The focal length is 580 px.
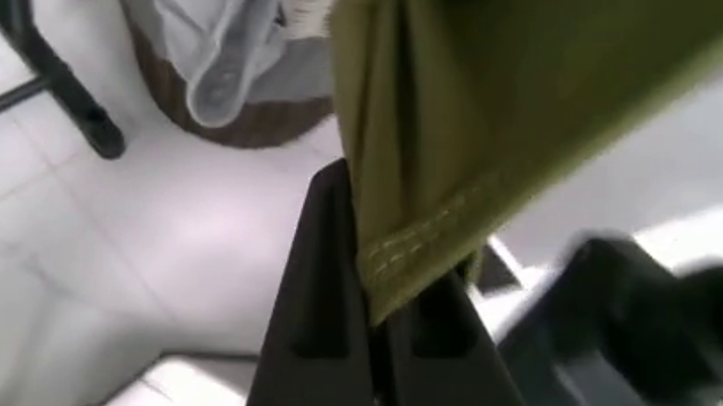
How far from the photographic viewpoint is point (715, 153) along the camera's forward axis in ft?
2.086

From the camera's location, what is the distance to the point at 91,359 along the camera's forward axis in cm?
68.6

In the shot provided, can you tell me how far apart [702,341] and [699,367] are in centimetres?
1.6

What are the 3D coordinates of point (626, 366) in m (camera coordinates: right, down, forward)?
(0.169, 0.105, 0.386)

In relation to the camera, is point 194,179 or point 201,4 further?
point 194,179

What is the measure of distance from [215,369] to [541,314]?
28.7 cm

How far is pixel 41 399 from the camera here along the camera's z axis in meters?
0.649

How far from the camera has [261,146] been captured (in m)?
0.876

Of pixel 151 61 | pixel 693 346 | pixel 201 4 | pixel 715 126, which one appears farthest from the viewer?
pixel 151 61

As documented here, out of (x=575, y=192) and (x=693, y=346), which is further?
(x=575, y=192)

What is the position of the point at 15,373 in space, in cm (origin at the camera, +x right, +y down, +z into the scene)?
(-41.0, 20.2, 64.4)

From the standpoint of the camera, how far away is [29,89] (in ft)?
2.421

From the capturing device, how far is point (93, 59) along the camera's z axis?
2.629ft

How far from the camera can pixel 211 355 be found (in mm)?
531

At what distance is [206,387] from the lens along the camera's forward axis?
507 millimetres

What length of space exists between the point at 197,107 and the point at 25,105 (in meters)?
0.389

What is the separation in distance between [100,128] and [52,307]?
24.5 centimetres

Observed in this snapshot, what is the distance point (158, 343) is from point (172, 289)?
0.072 meters

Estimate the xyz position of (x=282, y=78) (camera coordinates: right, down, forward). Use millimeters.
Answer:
(-94, -148, 678)

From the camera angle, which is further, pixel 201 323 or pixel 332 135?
pixel 332 135

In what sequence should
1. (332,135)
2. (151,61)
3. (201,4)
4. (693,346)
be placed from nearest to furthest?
(693,346) < (201,4) < (151,61) < (332,135)

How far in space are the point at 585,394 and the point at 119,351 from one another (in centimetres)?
55.6

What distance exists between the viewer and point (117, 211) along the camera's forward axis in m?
0.753
